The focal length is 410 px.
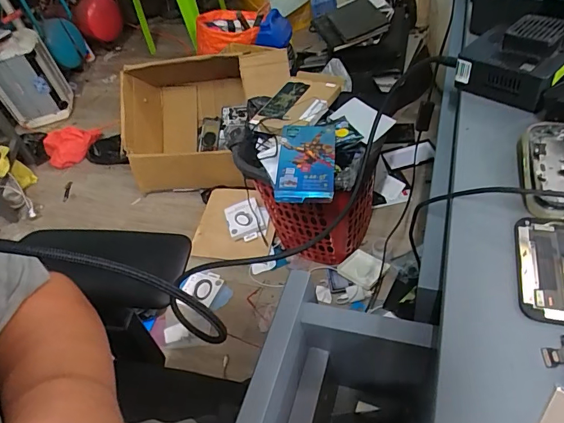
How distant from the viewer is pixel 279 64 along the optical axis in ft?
4.061

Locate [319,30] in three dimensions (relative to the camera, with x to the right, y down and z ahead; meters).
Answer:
(0.151, -0.722, 1.651)

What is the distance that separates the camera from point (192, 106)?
1572 mm

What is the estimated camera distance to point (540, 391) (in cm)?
20.0

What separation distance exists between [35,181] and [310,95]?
1.208 m

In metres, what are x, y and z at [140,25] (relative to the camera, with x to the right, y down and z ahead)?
(-0.840, -1.106, 2.480)

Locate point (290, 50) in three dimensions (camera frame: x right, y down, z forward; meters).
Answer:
(0.034, -0.636, 1.640)

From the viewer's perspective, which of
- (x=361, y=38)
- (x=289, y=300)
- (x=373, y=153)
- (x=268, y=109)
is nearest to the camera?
(x=289, y=300)

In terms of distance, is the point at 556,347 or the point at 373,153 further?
the point at 373,153

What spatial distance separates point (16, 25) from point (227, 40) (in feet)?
3.309

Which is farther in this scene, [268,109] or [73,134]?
[73,134]

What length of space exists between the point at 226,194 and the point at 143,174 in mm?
325

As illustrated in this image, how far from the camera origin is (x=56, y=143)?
168.7 centimetres

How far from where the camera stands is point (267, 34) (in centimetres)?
160.9

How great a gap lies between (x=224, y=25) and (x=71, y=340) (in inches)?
77.81

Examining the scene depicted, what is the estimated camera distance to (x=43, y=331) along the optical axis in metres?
0.272

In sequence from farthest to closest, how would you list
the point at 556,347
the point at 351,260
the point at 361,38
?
the point at 361,38
the point at 351,260
the point at 556,347

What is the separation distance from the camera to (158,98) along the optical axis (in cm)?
146.6

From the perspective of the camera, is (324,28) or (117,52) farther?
(117,52)

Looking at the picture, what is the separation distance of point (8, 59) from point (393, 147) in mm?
1621

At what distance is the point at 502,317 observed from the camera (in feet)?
0.745

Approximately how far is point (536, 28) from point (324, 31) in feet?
4.583

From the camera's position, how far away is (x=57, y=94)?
1.887 m
